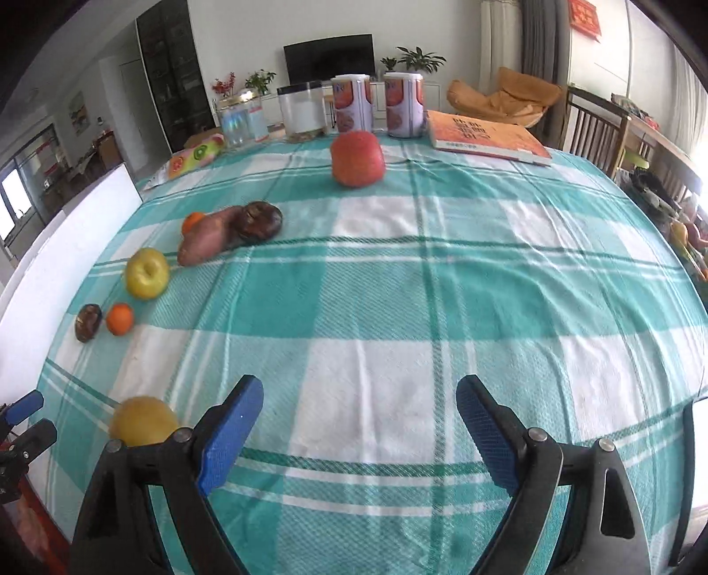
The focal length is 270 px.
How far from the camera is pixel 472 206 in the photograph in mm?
251

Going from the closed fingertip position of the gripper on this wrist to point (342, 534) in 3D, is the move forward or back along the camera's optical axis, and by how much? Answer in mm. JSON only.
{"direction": "back", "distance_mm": 32}

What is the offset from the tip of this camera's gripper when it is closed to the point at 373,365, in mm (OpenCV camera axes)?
(8, -1, 28)

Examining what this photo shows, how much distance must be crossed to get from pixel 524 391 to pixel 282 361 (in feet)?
0.491

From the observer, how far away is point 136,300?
213 mm

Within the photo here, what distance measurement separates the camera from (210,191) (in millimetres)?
345

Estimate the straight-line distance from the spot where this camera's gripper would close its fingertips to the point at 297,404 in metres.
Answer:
0.044

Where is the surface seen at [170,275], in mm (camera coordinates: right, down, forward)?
(-191, -29, 228)

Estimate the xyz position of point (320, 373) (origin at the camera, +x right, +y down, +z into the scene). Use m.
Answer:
(-0.023, 0.041, 0.157)

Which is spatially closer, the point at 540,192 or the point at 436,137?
the point at 540,192

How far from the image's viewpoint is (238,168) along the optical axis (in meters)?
0.389

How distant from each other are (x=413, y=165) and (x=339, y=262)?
0.675 ft

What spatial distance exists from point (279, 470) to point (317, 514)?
0.102ft

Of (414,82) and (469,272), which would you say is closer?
(469,272)

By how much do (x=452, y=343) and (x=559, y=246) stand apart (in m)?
0.166

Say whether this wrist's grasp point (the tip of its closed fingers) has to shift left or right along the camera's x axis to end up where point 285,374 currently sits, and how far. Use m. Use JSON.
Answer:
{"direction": "left", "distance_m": 0.045}

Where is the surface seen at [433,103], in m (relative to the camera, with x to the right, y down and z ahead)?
(0.711, -1.895, 1.988)

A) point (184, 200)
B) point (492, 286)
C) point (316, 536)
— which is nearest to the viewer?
point (316, 536)

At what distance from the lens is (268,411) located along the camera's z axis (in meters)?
0.142

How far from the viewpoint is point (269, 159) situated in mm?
389

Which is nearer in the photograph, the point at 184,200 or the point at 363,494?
the point at 363,494

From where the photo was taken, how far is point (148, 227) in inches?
12.32

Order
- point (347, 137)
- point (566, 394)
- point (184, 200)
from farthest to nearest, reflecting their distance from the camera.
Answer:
point (184, 200), point (347, 137), point (566, 394)

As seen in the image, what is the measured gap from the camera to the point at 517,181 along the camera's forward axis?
0.289 meters

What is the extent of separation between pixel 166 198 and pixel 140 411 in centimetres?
42.8

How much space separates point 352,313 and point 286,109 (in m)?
0.436

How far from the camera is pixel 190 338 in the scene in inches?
7.04
